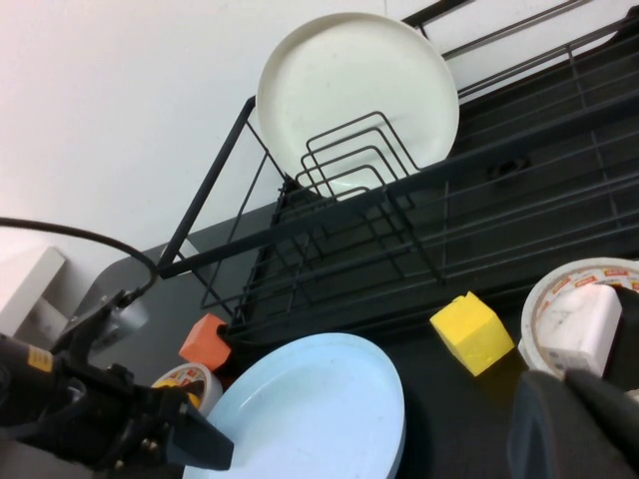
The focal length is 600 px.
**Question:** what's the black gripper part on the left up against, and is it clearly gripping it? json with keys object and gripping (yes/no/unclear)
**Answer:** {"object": "light blue plate", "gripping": "unclear"}

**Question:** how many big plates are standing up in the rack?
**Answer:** just one

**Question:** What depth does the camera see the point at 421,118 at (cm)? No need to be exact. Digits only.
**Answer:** 57

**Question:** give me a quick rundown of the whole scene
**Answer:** A black wire dish rack sits on a dark surface against a white wall, with a large white plate standing in it. In front are a light blue plate, a yellow block, an orange block, and a patterned round dish with a white block-like object in it. Black gripper hardware with a cable comes in from the left, and a blurry grey part shows at the lower right.

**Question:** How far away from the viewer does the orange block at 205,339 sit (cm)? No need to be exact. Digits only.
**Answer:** 58

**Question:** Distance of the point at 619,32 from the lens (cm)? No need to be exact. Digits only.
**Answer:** 62

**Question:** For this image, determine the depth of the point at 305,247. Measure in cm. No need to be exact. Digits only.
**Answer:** 64

